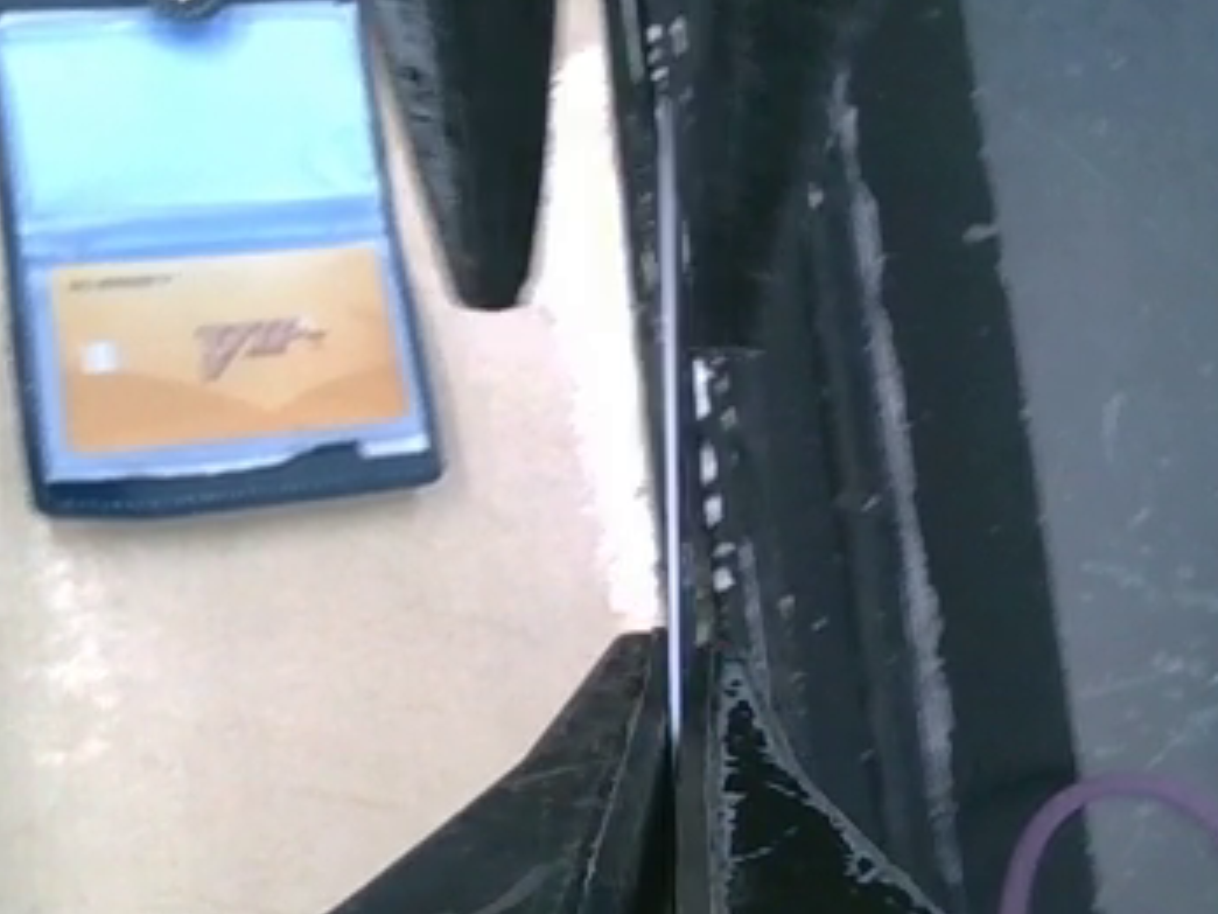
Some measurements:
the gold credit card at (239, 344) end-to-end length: 8.6 centimeters.
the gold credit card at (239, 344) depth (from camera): 39.9 centimeters.
